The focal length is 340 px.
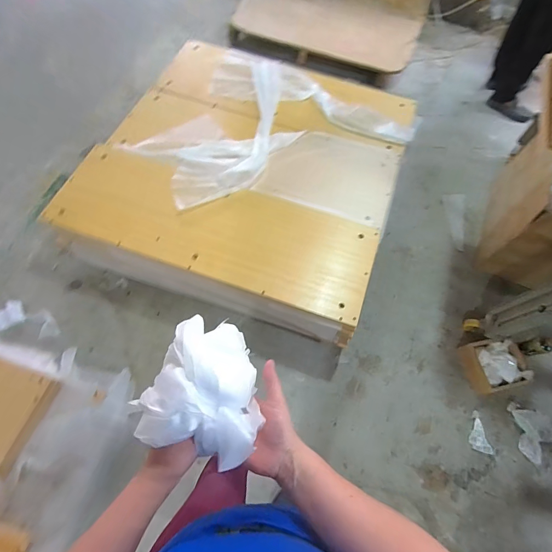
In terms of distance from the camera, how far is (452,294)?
1.459 m

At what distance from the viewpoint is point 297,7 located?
83.38 inches

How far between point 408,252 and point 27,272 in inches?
66.41

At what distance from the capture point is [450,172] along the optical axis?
5.745ft

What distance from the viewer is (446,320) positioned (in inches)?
55.95

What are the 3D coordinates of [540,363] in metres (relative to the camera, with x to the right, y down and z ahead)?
(1.020, 0.338, 1.299)

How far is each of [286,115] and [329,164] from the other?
1.005 feet

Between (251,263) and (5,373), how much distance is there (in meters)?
0.759

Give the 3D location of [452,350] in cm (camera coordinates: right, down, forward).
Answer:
(70.7, 29.8, 135.5)

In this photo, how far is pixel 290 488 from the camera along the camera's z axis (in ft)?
1.272

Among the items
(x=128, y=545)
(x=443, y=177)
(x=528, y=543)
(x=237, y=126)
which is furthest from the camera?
(x=443, y=177)

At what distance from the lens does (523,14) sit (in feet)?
5.343

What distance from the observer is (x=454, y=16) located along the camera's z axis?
214.6cm

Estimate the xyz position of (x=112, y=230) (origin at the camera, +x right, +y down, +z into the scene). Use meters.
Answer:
(-0.688, -0.193, 1.421)

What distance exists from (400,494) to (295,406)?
457 millimetres

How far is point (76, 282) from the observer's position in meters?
1.434

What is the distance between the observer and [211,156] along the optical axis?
137.6 centimetres

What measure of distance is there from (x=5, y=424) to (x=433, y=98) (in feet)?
7.932

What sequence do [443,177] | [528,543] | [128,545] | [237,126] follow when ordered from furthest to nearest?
[443,177]
[237,126]
[528,543]
[128,545]

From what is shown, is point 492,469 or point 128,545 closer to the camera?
point 128,545

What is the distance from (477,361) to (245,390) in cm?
118.2

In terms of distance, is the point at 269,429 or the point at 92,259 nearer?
the point at 269,429

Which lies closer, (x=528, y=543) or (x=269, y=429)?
(x=269, y=429)
